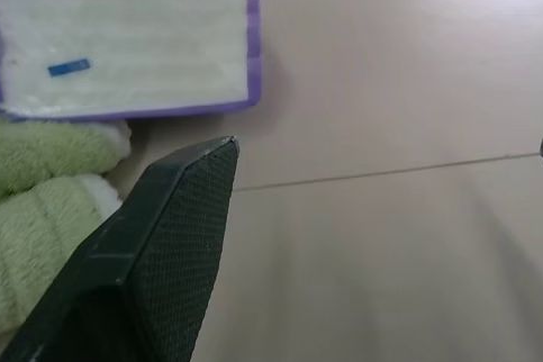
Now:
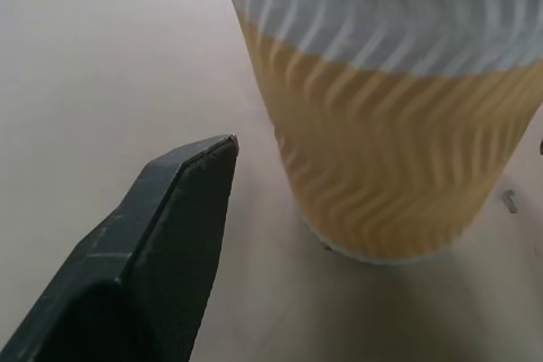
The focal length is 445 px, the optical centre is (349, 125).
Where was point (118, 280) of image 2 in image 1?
on the gripper
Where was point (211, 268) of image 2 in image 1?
on the gripper
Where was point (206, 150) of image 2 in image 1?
on the gripper
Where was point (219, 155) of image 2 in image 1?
on the gripper
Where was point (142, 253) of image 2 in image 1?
on the gripper
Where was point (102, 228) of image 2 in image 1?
on the gripper
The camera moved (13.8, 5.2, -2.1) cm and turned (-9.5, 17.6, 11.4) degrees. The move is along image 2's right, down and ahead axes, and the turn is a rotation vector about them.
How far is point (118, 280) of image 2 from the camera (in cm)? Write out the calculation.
In image 1: it moves with the camera, so can't triangulate
Depth by eye ≈ 5.5 cm
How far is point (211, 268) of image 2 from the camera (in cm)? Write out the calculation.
In image 1: it moves with the camera, so can't triangulate
Depth by eye ≈ 8.9 cm
